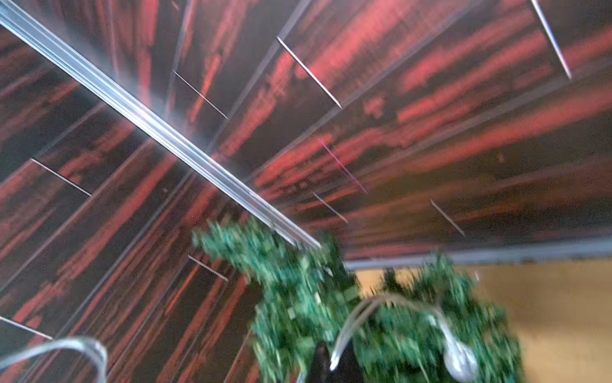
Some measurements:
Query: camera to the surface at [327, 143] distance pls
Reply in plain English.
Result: It's 47.8 centimetres away.
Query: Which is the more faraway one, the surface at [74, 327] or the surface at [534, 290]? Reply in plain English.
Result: The surface at [74, 327] is further.
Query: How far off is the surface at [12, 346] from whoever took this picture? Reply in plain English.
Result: 52.3 centimetres, roughly.
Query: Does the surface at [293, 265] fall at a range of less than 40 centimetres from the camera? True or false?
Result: true
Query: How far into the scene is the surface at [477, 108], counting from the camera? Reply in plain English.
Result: Depth: 31.7 centimetres.
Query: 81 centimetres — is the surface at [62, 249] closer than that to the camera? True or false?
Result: true
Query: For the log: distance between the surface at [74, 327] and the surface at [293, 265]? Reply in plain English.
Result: Around 60.8 centimetres.
